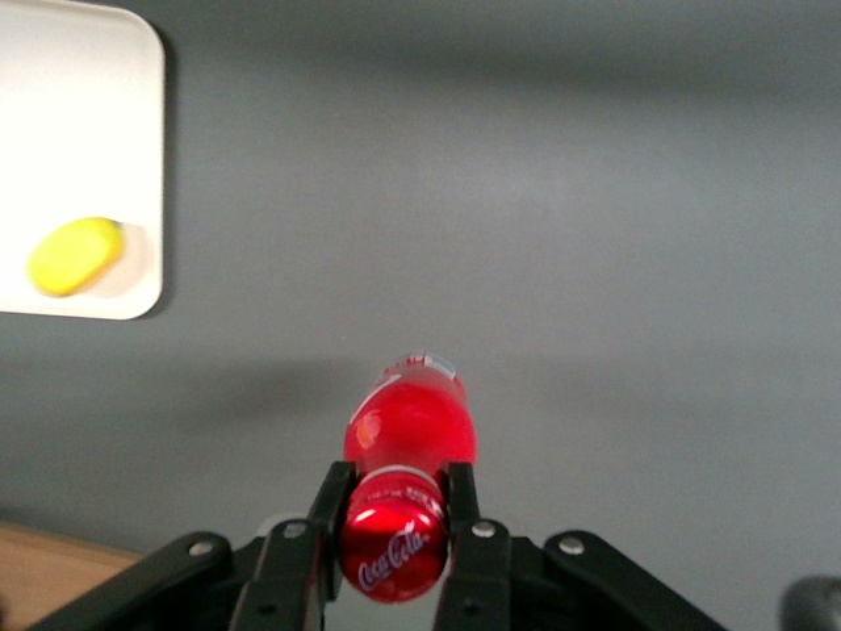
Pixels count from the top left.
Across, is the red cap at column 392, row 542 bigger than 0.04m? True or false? false
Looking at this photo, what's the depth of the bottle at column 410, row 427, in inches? around 6.6in
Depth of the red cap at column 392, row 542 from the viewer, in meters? around 0.118m
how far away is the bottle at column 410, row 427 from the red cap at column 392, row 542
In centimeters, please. around 5.2cm
